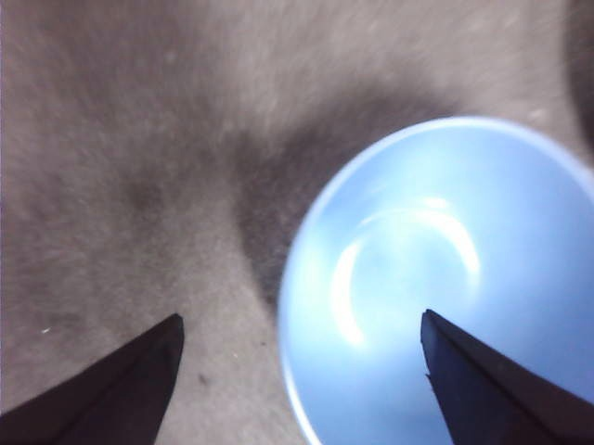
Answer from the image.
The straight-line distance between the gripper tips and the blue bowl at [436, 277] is 91 millimeters.
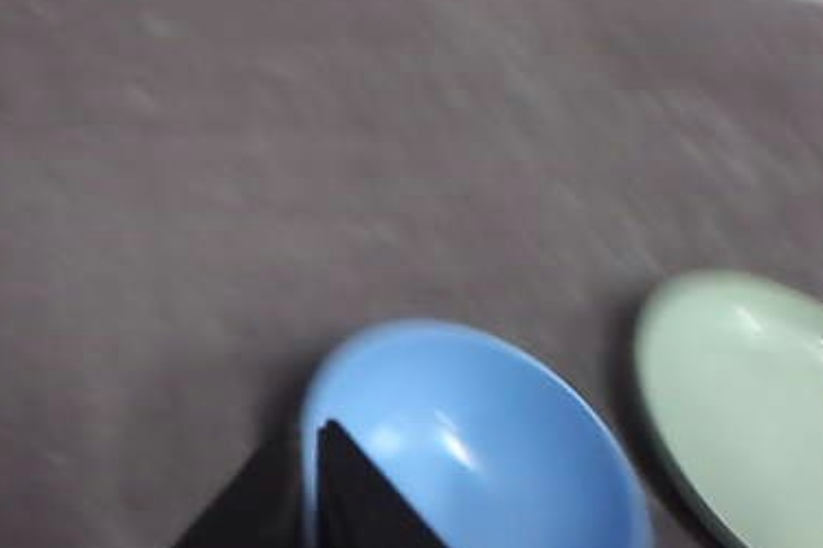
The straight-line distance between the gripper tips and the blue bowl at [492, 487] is 312 millimeters.
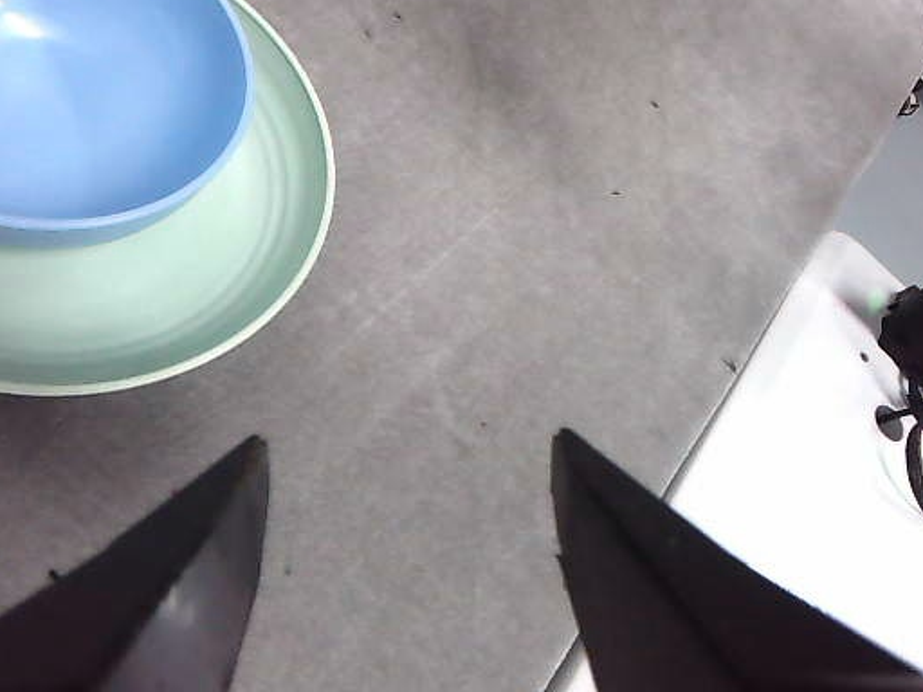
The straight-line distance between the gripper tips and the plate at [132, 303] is 191 millimeters.
